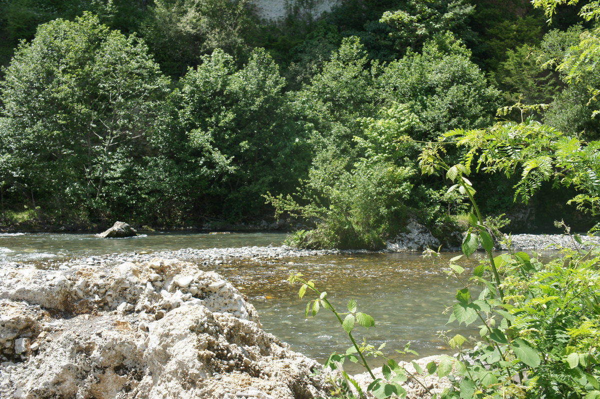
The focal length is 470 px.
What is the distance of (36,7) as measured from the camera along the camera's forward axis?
27375mm

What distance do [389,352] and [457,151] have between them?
48.7 ft

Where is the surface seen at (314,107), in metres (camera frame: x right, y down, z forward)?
(0.68, -4.40, 22.69)

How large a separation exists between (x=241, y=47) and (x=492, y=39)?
1464cm

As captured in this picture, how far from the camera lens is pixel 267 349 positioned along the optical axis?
2996mm

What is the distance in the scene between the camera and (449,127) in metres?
19.0

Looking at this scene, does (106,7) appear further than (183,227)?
Yes

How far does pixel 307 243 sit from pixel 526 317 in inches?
476

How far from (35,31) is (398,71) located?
19316mm

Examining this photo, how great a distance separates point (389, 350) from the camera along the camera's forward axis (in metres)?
5.30

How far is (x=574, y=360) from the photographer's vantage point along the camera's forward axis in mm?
1711

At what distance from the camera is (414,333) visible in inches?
233

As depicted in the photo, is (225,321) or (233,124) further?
(233,124)

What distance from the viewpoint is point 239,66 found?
84.1ft

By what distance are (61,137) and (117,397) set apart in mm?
19467

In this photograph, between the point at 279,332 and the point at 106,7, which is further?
the point at 106,7

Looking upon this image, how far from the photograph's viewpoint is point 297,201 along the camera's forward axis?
23.0m

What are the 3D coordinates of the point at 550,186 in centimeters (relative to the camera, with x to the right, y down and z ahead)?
(1136, -61, 2147)

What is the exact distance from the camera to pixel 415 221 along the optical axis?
608 inches

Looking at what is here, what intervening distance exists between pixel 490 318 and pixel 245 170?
2021 centimetres

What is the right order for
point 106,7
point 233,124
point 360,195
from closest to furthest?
point 360,195
point 233,124
point 106,7

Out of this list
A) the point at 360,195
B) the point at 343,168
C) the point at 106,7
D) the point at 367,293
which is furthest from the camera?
the point at 106,7

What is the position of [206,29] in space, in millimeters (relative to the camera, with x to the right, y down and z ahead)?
(-5001, -9144, 25422)
